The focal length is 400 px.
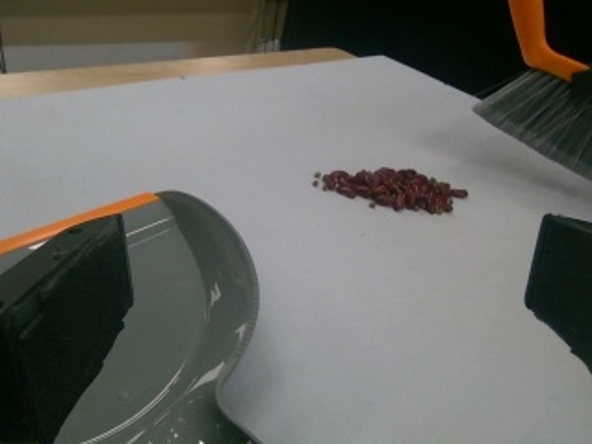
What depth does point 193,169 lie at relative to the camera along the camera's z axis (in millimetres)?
306

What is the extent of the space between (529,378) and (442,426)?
67 mm

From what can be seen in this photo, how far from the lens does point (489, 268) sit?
0.28 meters

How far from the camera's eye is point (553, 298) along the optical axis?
0.277 ft

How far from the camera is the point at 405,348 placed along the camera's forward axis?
21.5cm

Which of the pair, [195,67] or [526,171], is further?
[195,67]

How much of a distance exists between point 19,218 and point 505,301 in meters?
0.30

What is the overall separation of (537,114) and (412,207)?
15.6 cm

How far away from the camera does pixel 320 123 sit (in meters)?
0.42

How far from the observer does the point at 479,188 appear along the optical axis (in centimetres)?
38.1

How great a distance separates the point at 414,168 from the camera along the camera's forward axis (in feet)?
1.26

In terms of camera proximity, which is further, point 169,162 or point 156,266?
point 169,162

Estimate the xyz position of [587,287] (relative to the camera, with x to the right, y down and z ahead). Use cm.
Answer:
(5.5, 1.2, 7.7)

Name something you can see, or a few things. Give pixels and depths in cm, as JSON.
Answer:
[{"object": "beans", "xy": [394, 190], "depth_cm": 33.5}, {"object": "brush", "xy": [553, 114], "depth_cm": 36.5}]

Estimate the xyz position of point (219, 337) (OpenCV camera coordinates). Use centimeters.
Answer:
(-3.5, 5.2, 18.2)

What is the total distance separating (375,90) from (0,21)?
50.46 inches

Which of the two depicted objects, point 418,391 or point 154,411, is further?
point 418,391

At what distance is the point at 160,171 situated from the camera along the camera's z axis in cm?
29.4
